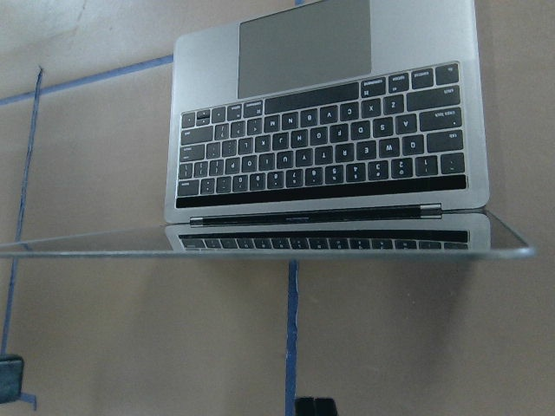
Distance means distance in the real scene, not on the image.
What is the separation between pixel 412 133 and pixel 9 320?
534 mm

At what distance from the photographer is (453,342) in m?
0.300

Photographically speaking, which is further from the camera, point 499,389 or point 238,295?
point 238,295

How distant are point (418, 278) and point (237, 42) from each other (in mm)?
296

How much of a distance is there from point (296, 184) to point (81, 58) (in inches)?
14.81

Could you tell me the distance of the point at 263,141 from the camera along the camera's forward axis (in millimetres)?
389

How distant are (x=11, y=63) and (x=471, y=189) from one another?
0.666m

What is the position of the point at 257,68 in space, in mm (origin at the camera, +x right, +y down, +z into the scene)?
(-21, -140, 406)

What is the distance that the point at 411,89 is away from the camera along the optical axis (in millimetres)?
337

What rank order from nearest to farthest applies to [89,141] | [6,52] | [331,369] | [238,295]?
[331,369], [238,295], [89,141], [6,52]

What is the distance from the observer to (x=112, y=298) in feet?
1.469

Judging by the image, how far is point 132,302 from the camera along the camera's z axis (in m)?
0.435

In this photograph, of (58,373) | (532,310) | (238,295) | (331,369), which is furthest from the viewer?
(58,373)

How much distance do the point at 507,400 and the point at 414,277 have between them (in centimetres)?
10.4

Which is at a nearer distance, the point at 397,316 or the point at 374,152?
the point at 397,316

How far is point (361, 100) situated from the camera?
0.354 m

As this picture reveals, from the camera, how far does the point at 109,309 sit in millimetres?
447

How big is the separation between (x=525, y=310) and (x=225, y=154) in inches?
11.32

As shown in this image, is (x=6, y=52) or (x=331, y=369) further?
(x=6, y=52)

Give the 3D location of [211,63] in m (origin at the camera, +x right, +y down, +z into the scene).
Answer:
(-0.073, -0.154, 0.433)

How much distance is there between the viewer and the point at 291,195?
36.6cm

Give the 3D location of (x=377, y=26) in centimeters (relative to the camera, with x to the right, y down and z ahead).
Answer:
(8.9, -16.1, 35.8)

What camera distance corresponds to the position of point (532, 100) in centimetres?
30.4
